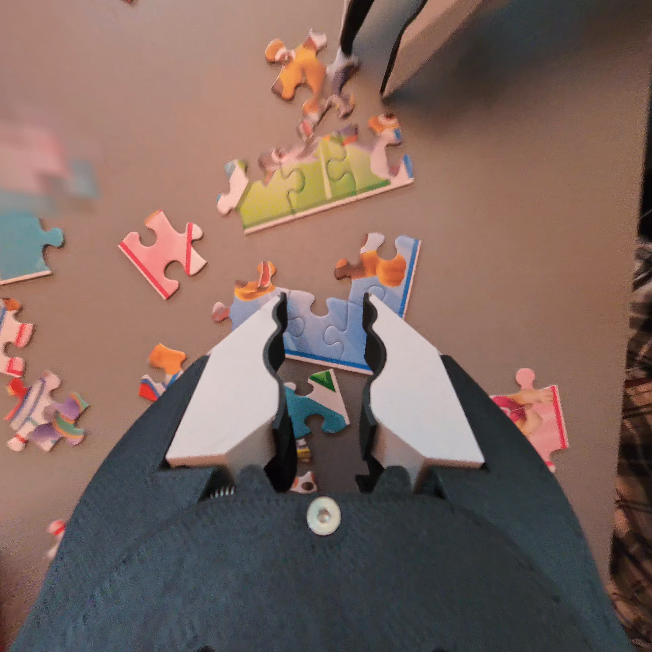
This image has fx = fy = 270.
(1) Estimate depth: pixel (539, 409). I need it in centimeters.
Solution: 16 centimeters
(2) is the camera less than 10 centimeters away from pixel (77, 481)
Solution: nope
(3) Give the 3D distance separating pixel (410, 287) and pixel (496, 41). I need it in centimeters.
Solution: 14 centimeters
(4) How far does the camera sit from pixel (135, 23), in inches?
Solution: 6 inches
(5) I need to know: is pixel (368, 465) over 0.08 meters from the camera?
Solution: yep
